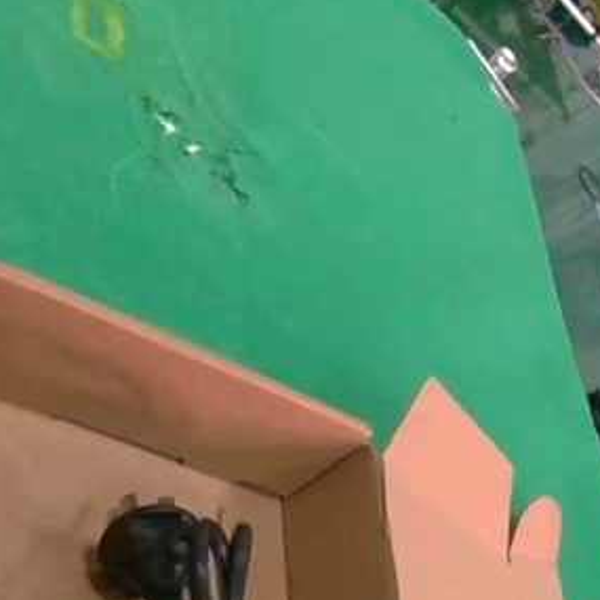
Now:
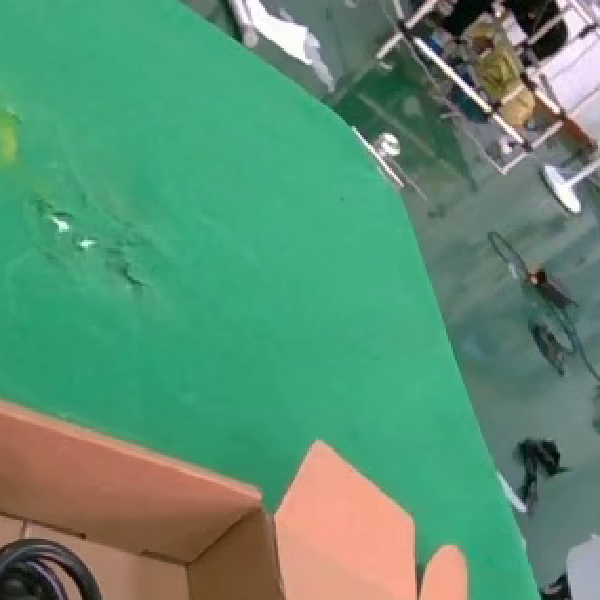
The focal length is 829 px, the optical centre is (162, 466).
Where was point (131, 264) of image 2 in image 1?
[238, 174]
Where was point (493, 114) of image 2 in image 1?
[597, 37]
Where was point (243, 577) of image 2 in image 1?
[345, 517]
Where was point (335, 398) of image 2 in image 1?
[437, 333]
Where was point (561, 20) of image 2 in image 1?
out of view
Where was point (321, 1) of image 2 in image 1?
out of view
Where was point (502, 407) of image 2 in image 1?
[573, 354]
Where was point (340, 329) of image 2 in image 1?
[445, 259]
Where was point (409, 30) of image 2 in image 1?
out of view
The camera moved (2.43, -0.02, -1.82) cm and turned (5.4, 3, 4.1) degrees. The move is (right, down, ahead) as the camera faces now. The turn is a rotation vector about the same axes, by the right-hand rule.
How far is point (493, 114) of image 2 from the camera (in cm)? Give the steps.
Match in image 1: (597, 37)
Lens distortion: too large to triangulate
Depth by eye: about 422.6 cm
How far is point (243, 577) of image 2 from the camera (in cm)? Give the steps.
Match in image 1: (345, 517)
Lens distortion: small
Corrected for the turn = (345, 517) rotated by (-5.4, -3, -4.1) degrees = (307, 583)
Shift in x = 307 - 243 = 64 px
Pixels from centre = 307 - 162 = 145 px
Depth = (focal length * move right - pixels from centre * move ahead) / shift = (829 * 2.43 - 145 * (-1.82)) / 64 = (2014.47 - (-263.9)) / 64 = 2278.37 / 64 = 35.6 cm
